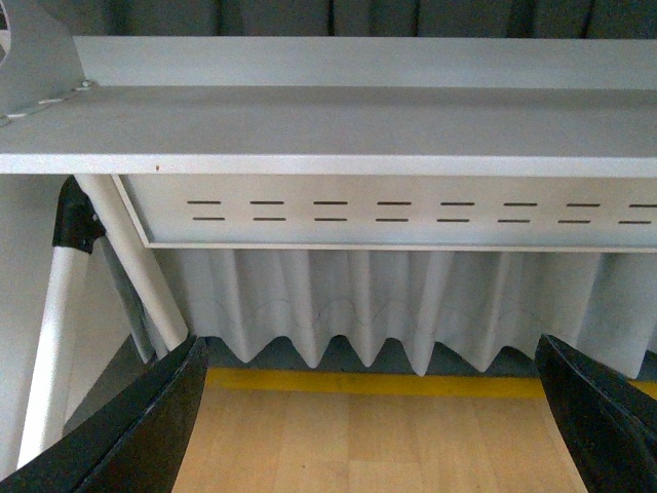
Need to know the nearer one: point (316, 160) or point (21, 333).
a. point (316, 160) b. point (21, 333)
a. point (316, 160)
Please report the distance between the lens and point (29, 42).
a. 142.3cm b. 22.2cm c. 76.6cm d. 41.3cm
d. 41.3cm
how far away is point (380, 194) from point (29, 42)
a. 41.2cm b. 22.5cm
a. 41.2cm
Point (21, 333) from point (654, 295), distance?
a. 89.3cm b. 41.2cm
a. 89.3cm
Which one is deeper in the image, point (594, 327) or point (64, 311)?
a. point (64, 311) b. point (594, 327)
b. point (594, 327)
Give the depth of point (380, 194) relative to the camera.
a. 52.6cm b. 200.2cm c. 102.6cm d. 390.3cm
a. 52.6cm
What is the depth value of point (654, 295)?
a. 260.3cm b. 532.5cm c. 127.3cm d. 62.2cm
d. 62.2cm
